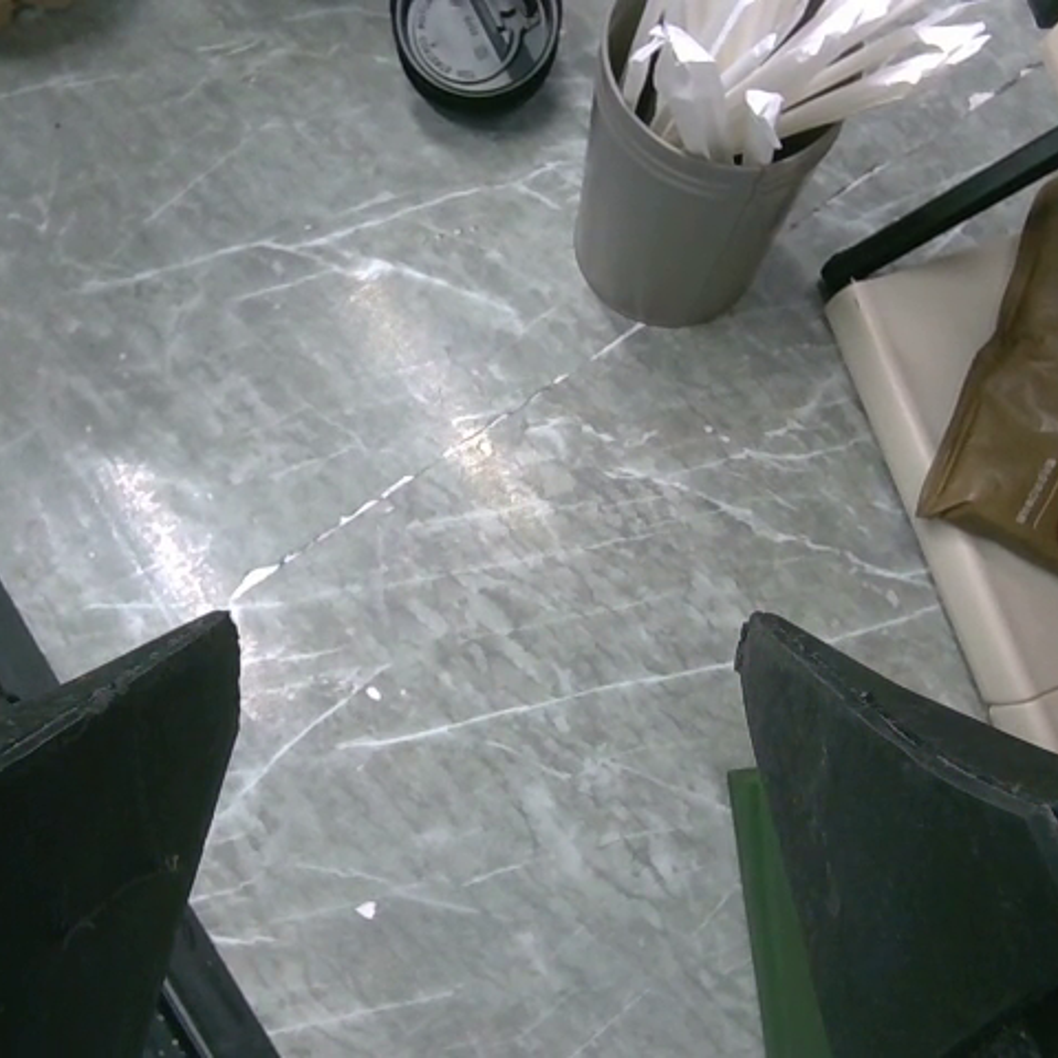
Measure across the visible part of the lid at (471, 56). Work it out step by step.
Physical size ≈ 8.4 cm
Endpoints: (400, 56), (554, 56)
Size in the image = 554 - 400 = 154 px
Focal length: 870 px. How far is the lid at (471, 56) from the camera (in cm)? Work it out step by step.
Depth = focal length × physical size / size in the image = 870 × 8.4 / 154 = 47.5 cm
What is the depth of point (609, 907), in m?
0.432
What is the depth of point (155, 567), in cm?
46.2
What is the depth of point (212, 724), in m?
0.135
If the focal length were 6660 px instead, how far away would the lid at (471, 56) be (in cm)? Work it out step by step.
Depth = focal length × physical size / size in the image = 6660 × 8.4 / 154 = 363.3 cm
